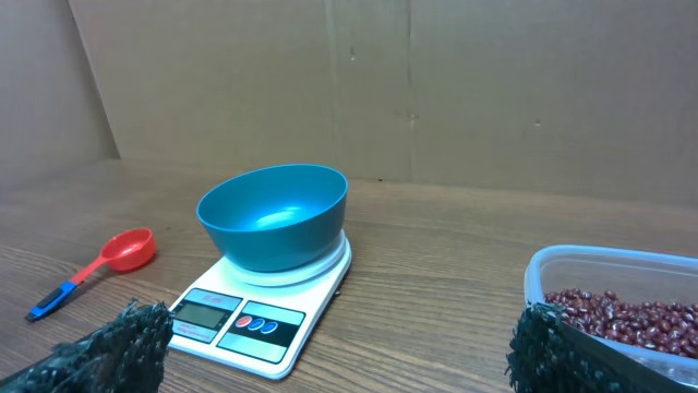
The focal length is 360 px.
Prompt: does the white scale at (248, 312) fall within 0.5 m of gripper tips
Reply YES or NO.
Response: YES

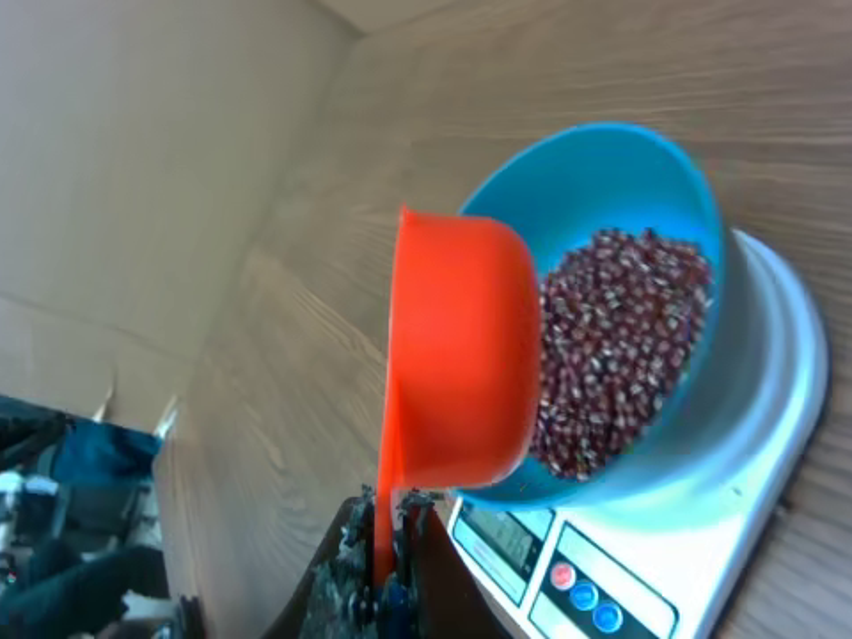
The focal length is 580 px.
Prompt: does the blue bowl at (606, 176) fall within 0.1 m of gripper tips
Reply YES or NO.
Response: NO

